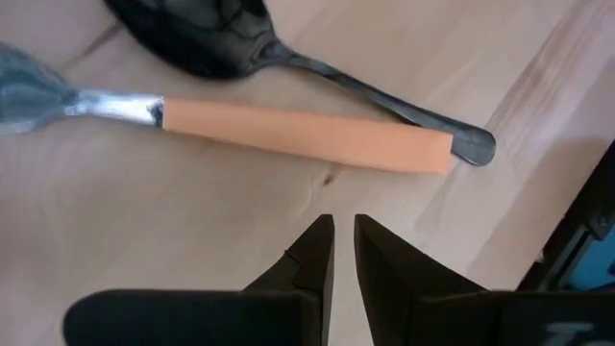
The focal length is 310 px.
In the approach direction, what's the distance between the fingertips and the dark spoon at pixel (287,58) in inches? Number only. 0.9
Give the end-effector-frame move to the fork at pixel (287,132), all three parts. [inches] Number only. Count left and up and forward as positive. (0.7, 1.3, 0.3)
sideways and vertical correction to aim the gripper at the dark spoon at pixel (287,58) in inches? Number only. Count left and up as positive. (0.7, 2.2)
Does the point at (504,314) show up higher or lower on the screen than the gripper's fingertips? lower
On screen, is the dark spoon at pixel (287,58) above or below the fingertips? above
